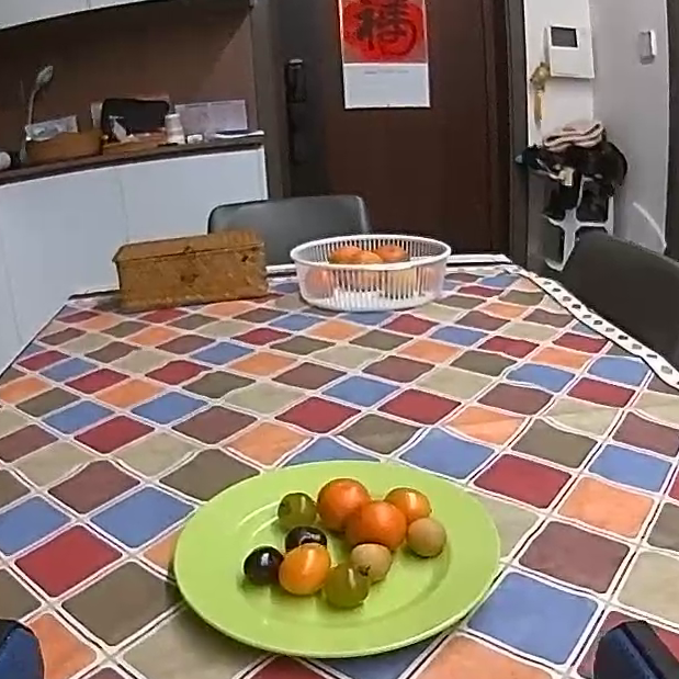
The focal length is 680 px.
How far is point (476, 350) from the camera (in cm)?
83.5
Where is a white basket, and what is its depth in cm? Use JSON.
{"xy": [420, 280], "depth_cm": 102.3}
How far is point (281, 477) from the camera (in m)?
0.543
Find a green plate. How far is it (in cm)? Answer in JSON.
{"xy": [426, 597], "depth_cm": 41.2}
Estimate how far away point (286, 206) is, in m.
1.476
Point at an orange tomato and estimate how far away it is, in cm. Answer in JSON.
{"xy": [340, 498], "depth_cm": 48.2}
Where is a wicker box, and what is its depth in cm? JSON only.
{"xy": [213, 264], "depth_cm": 109.7}
